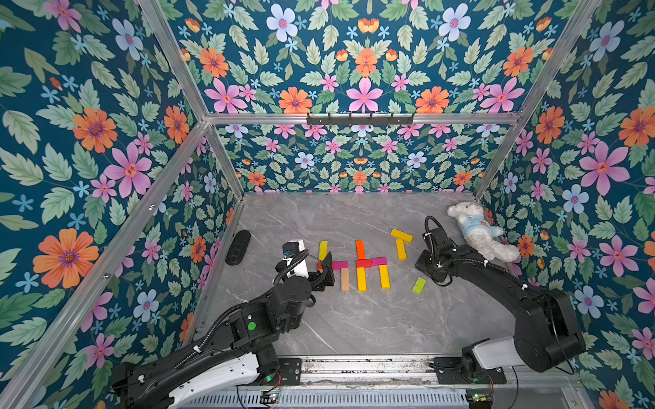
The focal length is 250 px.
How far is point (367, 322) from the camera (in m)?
0.853
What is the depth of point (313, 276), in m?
0.583
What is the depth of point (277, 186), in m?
1.232
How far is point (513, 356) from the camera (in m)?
0.523
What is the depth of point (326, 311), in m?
0.872
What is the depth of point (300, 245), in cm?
57.3
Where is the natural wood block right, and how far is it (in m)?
(345, 272), 0.954 m
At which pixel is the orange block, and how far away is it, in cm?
(360, 247), 102.1 cm
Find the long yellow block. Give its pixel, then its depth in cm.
(323, 246), 102.6 cm
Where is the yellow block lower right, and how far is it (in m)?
(361, 274), 0.942 m
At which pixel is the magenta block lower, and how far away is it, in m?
(378, 261), 0.982 m
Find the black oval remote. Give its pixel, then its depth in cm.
(238, 248), 99.7 cm
